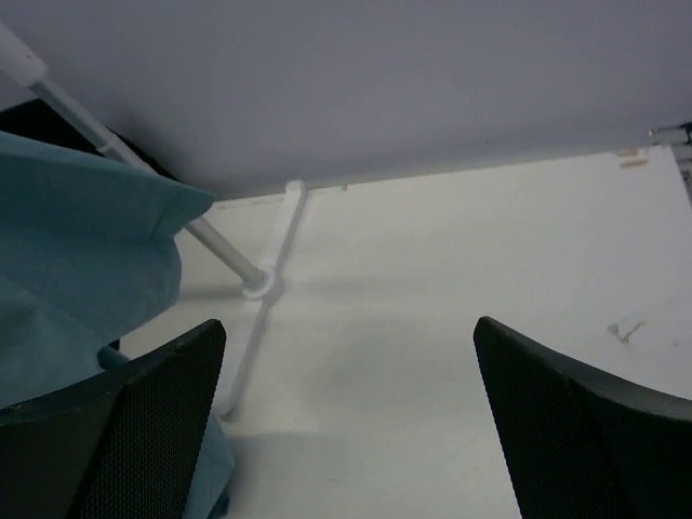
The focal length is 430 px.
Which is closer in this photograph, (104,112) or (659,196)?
(659,196)

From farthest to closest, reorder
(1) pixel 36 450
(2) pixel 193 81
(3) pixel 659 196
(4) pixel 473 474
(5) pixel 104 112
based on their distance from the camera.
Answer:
(5) pixel 104 112, (2) pixel 193 81, (3) pixel 659 196, (4) pixel 473 474, (1) pixel 36 450

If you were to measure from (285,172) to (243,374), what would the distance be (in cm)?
35.3

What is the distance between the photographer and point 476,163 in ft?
2.078

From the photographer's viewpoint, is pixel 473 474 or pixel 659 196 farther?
pixel 659 196

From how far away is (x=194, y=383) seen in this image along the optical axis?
0.119 meters

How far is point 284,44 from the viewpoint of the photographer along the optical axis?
1.751 feet

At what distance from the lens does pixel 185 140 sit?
0.696 metres

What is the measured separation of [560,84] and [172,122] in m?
0.567

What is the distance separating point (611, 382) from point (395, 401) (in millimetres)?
420

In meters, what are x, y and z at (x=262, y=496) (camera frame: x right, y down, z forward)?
(-0.105, 0.261, 0.477)

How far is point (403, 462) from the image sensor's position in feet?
1.476

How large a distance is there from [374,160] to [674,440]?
656 mm

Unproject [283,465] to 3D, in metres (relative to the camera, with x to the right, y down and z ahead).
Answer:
(-0.082, 0.230, 0.488)

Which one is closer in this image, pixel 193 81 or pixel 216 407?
pixel 216 407

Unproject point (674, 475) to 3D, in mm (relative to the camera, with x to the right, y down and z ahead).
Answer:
(46, 30, 61)

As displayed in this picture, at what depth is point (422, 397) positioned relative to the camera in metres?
0.479

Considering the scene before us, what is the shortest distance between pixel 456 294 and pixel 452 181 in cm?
18.7

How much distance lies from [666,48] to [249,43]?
496 mm

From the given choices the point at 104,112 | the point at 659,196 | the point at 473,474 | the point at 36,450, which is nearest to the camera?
the point at 36,450

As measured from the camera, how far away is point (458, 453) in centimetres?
43.7

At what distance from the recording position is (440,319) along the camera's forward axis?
0.520 m

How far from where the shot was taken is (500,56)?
515 millimetres
